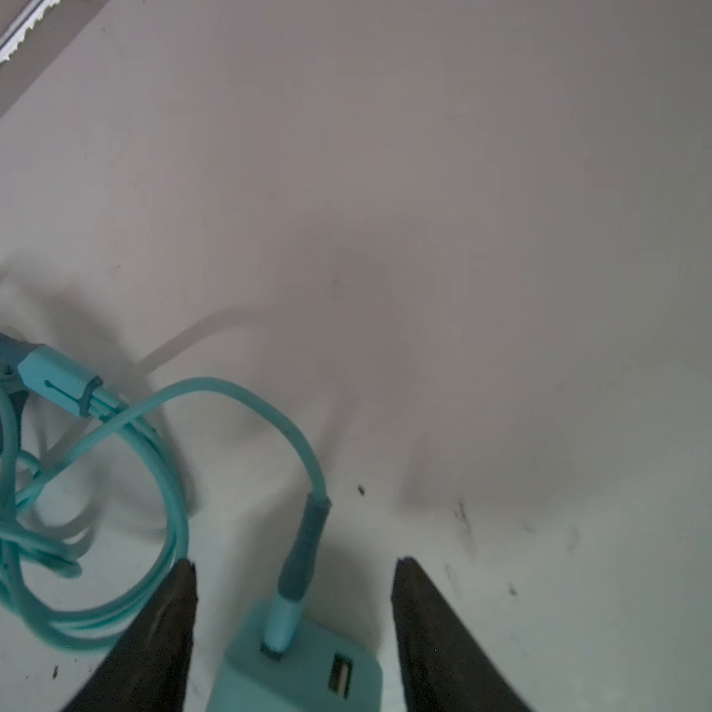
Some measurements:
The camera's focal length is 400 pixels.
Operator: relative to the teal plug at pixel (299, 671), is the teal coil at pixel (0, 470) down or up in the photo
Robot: up
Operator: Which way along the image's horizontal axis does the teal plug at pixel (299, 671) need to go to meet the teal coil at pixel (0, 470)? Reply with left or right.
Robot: left
